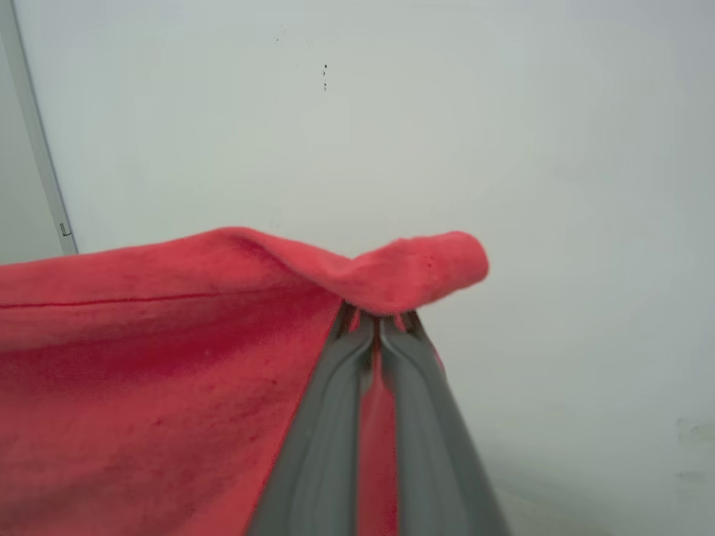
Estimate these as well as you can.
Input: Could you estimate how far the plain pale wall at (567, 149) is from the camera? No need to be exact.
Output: It's 44 centimeters away.
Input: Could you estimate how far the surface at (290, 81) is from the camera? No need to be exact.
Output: It's 55 centimeters away.
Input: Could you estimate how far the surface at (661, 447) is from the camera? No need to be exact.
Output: It's 52 centimeters away.
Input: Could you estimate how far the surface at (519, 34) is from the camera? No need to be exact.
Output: It's 42 centimeters away.
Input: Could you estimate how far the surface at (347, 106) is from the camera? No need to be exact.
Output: It's 53 centimeters away.
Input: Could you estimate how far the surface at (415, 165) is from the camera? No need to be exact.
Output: It's 52 centimeters away.
